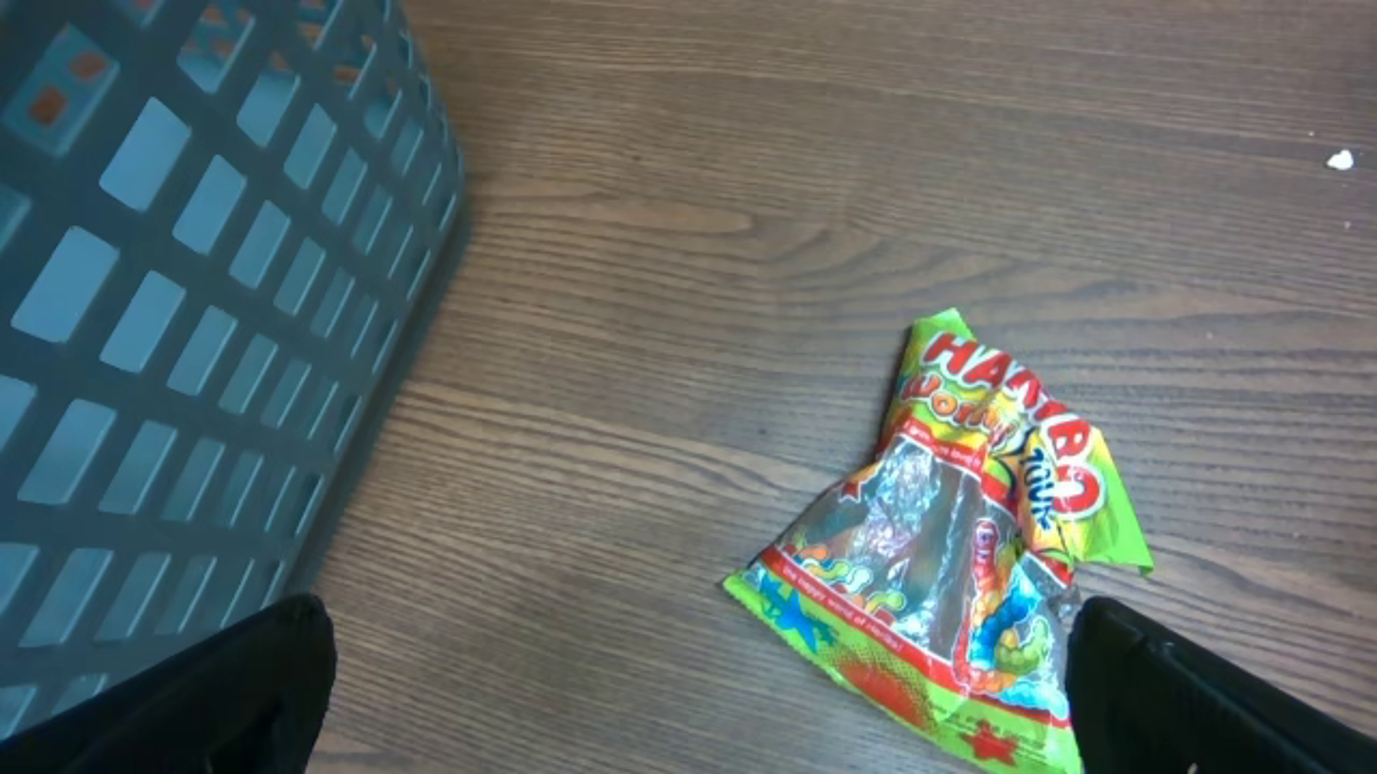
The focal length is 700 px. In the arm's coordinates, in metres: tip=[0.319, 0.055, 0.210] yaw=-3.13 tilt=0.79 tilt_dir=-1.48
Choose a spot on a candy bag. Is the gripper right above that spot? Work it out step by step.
Candy bag: pixel (911, 583)
Where the gripper would land: (727, 634)
Error right in the picture ≈ 0.071 m
Error up in the picture ≈ 0.019 m
Picture right, in the arm's axes = (cos(yaw), sin(yaw)) = (cos(-3.13), sin(-3.13)) = (-1.000, -0.012)
Picture up, in the arm's axes = (-sin(yaw), cos(yaw)) = (0.012, -1.000)
Move = error right * picture right + error up * picture up = 0.071 * (-1.000, -0.012) + 0.019 * (0.012, -1.000) = (-0.071, -0.020) m
New position = tip + move = (0.319, 0.055) + (-0.071, -0.020) = (0.248, 0.035) m
Length of the move = sqrt((-0.071)^2 + (-0.020)^2) = 0.074 m
Lined up (within 0.02 m)? 0.074 >= 0.02, so no
